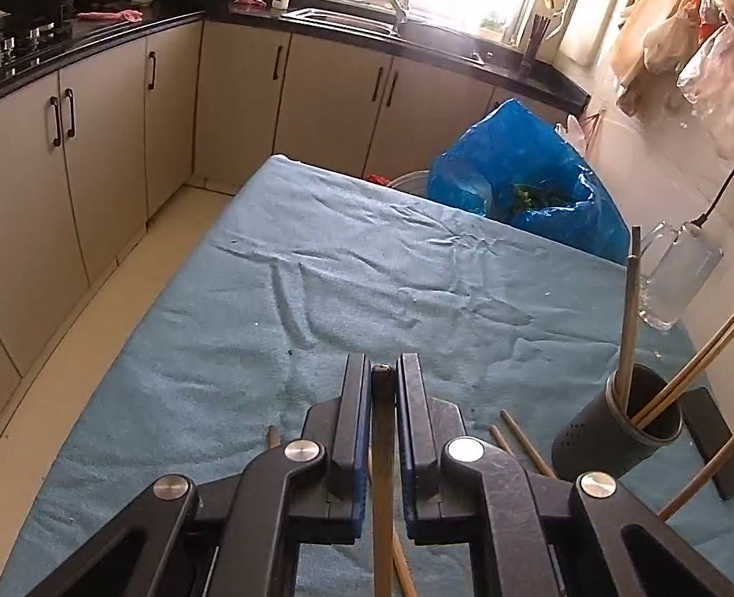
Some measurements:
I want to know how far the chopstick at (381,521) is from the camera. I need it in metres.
0.132 m.
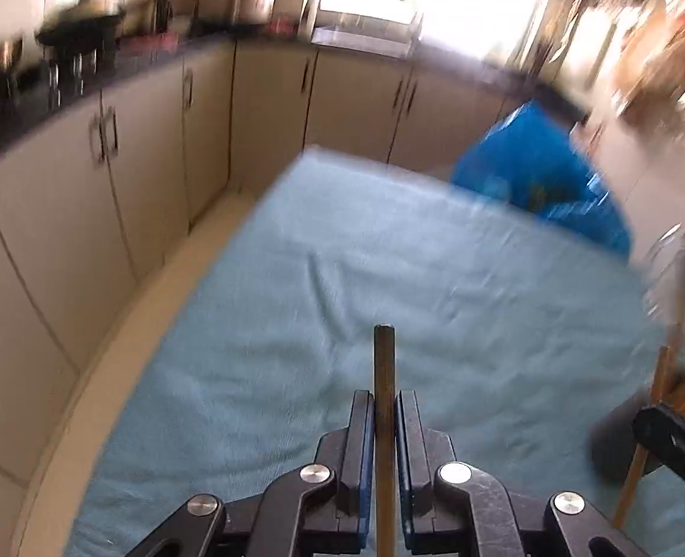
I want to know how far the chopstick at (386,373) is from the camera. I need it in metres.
0.129 m.
